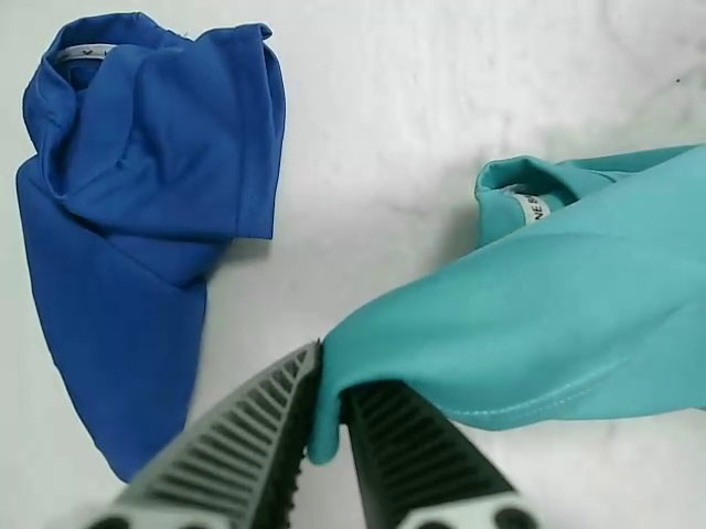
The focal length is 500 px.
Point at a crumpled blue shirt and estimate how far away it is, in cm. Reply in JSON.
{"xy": [142, 219], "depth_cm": 23.7}
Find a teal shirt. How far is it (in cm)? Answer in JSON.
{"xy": [551, 320], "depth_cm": 11.8}
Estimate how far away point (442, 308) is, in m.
0.12
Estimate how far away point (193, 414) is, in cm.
27.9
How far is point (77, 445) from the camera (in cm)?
31.2
